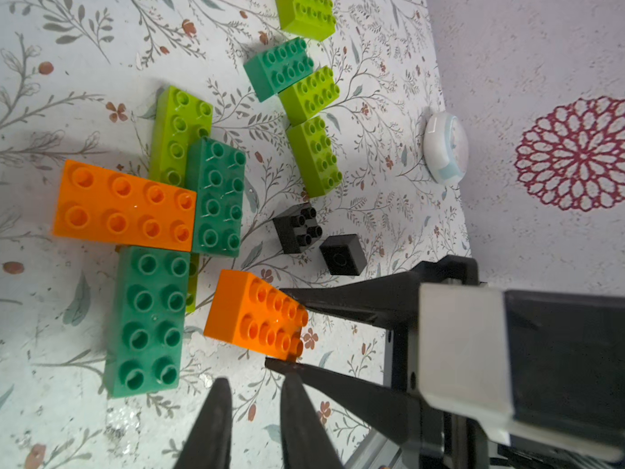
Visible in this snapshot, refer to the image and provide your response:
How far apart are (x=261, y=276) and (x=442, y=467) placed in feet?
0.477

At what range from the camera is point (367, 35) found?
404mm

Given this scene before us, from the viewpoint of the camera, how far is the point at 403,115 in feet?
1.523

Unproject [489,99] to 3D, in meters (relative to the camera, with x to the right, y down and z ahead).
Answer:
(0.326, -0.240, 0.624)

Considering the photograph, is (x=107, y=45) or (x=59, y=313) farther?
(x=107, y=45)

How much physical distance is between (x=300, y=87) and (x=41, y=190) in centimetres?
20.7

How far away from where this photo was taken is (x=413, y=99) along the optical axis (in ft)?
1.625

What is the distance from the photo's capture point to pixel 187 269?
0.148 meters

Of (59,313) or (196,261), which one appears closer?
(59,313)

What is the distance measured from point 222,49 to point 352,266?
207mm

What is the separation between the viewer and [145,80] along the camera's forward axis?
6.91 inches

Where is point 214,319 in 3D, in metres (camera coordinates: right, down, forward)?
(-0.048, 0.038, 0.140)

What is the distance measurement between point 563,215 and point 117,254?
2.357 feet

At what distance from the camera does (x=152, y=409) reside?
0.549 ft

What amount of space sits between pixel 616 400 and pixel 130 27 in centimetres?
25.4

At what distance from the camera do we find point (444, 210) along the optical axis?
0.551 metres

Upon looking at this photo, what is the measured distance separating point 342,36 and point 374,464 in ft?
1.436

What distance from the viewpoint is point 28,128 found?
129mm

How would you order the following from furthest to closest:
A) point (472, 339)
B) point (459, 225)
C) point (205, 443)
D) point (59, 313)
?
point (459, 225), point (59, 313), point (472, 339), point (205, 443)

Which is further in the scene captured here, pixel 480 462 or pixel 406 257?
pixel 406 257

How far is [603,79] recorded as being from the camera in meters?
0.541

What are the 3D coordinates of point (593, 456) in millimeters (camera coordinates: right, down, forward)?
(58, 44, 78)

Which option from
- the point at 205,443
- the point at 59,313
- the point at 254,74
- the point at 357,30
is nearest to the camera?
the point at 205,443
